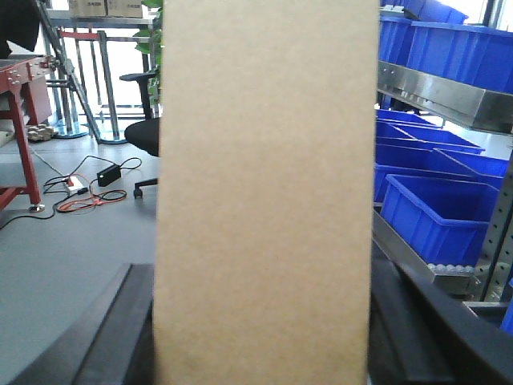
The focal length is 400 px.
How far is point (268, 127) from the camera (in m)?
0.08
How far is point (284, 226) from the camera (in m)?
0.08
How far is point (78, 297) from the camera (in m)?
1.59
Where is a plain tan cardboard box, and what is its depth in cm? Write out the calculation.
Position in the image: (264, 184)
Endpoints: (158, 188), (371, 195)
Size in the image = sqrt((371 - 158)^2 + (195 - 188)^2) = 213 px
Actual size: about 4.5 cm
Distance from the camera = focal length * actual size / size in the image = 400 * 4.5 / 213 = 8.5 cm
